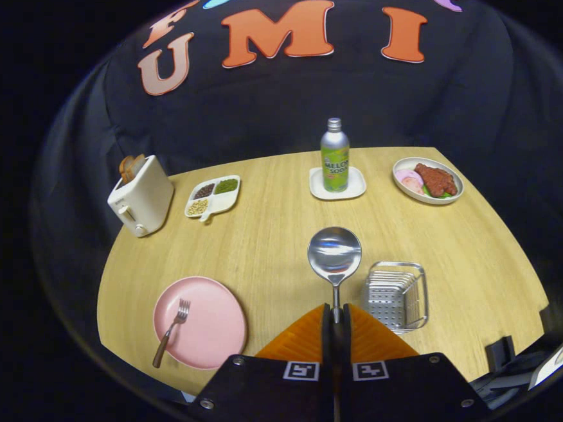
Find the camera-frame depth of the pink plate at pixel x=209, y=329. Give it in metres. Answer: 0.295 m
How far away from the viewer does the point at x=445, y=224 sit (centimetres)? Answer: 34.4 cm
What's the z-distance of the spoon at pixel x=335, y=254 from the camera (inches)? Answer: 5.9 in
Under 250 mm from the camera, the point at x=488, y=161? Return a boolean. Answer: false
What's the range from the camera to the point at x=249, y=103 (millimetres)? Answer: 591 mm
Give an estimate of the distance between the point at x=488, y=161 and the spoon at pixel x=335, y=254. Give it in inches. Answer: 29.7 in
